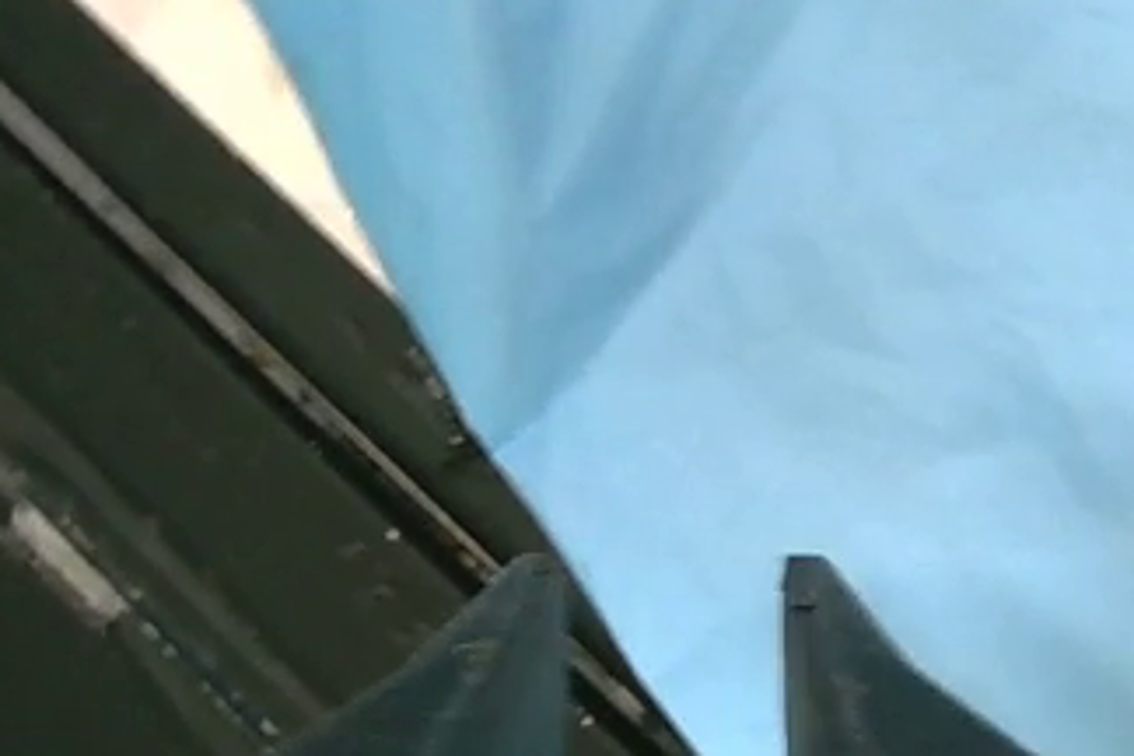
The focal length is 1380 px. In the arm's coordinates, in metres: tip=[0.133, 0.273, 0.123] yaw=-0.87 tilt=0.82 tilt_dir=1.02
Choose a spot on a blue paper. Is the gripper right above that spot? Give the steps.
Blue paper: pixel (1111, 103)
Going straight down, the gripper lands at: (880, 452)
Offset right in the picture ~ 0.040 m
Offset up in the picture ~ 0.060 m
Picture right, in the arm's axes = (cos(yaw), sin(yaw)) = (cos(-0.87), sin(-0.87)) = (0.645, -0.764)
Picture up, in the arm's axes = (-sin(yaw), cos(yaw)) = (0.764, 0.645)
Move = offset right * picture right + offset up * picture up = 0.040 * (0.645, -0.764) + 0.060 * (0.764, 0.645) = (0.072, 0.008) m
New position = tip + move = (0.133, 0.273) + (0.072, 0.008) = (0.205, 0.281) m
Distance to move = sqrt(0.072**2 + 0.008**2) = 0.072 m
Lined up (within 0.02 m)? 0.072 >= 0.02, so no
